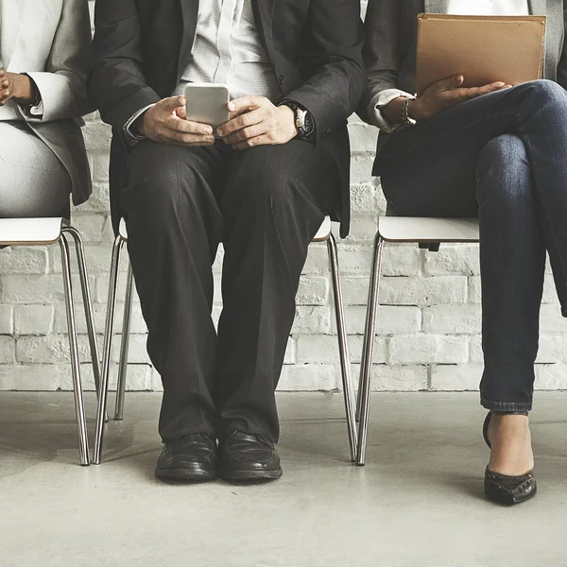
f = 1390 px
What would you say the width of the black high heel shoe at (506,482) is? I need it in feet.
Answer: 0.3 feet
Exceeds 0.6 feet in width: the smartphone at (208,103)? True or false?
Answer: False
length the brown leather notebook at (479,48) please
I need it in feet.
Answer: 0.7 feet
